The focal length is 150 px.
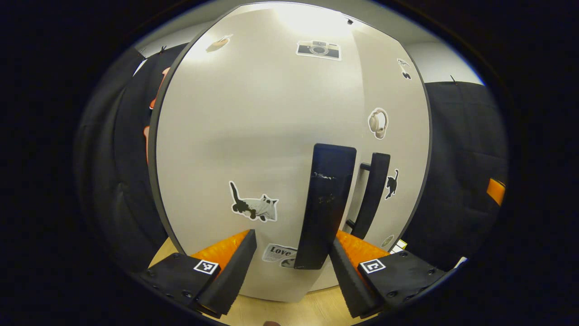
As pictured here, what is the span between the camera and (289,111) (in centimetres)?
12.2

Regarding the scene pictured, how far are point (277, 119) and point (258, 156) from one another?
0.042 m

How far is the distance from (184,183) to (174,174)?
1.6cm

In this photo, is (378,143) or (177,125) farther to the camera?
(378,143)

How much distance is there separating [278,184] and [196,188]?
0.290 feet

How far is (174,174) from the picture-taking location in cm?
12.2

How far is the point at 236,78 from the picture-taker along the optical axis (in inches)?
4.19

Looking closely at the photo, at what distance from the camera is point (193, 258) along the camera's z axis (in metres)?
0.064

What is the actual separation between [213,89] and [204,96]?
0.44 inches

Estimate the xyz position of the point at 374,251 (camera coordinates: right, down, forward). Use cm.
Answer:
(7.0, 8.0, 8.3)

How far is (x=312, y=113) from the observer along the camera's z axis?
0.126 meters

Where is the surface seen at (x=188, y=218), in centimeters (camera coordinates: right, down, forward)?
(-12.5, 7.4, 13.7)

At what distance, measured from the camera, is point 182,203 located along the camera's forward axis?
5.15 inches

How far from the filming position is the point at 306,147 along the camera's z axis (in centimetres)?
13.3

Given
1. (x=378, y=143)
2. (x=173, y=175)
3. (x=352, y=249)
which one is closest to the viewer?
(x=352, y=249)

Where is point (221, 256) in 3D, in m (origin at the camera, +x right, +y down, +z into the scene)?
(-0.053, 0.081, 0.083)

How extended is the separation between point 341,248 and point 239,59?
0.724 ft

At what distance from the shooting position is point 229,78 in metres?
0.105

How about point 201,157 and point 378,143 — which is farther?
point 378,143

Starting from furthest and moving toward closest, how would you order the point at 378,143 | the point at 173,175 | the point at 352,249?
1. the point at 378,143
2. the point at 173,175
3. the point at 352,249

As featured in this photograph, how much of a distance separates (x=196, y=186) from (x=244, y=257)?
0.094 meters

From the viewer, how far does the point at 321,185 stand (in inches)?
4.09
